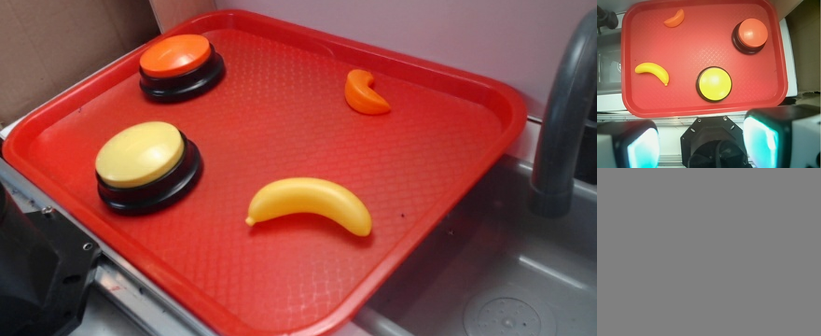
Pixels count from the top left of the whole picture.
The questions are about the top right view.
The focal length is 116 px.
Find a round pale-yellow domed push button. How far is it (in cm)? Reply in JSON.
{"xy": [714, 83], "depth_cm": 26.1}
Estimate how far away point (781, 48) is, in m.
0.285
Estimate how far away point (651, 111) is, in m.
0.278
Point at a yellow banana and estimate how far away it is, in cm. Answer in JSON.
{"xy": [653, 72], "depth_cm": 27.4}
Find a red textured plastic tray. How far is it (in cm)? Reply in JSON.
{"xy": [702, 46], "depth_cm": 29.6}
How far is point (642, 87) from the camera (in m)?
0.287
